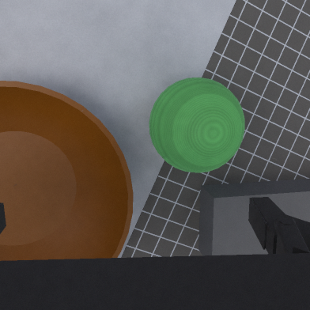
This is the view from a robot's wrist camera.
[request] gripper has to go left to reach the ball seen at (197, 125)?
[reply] no
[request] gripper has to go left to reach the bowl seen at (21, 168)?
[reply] yes
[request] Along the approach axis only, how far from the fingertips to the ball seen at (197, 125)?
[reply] Roughly 5 cm ahead of the tips.
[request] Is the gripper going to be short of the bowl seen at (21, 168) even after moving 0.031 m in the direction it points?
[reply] yes
